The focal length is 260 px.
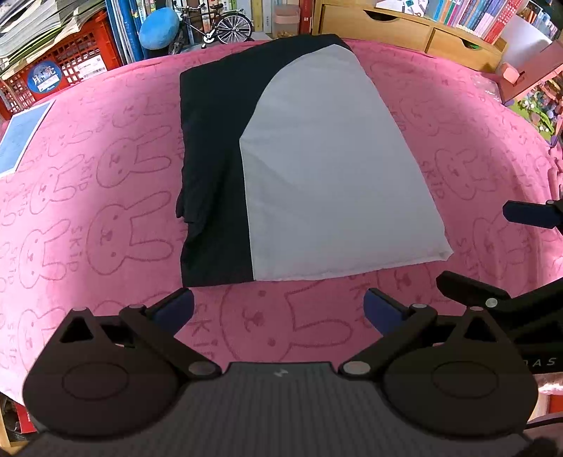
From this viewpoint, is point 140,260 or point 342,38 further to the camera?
point 342,38

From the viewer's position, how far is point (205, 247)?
196 millimetres

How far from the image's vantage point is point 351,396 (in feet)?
0.162

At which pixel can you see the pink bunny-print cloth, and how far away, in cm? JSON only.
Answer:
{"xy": [106, 218], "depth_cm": 21.3}

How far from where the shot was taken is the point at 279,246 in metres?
0.200

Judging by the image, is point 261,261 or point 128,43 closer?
point 261,261

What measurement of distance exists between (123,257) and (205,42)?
37.0cm

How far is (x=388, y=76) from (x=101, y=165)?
408mm

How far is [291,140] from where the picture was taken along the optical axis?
23.8 cm

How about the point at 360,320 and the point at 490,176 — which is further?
the point at 490,176

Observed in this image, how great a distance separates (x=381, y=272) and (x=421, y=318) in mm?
124

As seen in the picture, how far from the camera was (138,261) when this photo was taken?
0.198m

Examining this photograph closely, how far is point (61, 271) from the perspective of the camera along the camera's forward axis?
0.188 m

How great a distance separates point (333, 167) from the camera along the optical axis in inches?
8.87

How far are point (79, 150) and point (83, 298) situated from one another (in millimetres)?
192

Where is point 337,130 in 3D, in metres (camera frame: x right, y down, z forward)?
(0.055, -0.094, 0.245)

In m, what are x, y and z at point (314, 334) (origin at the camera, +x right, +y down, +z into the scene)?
(0.024, 0.077, 0.179)

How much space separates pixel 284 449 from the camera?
0.036 m
